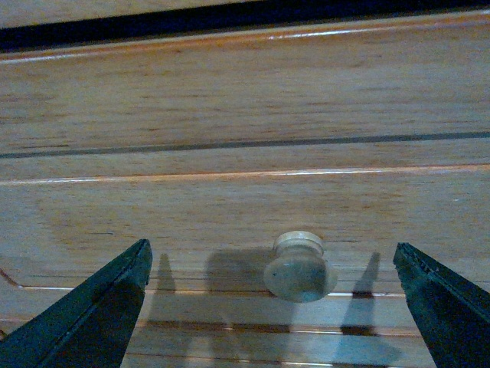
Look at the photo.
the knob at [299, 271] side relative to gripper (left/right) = right
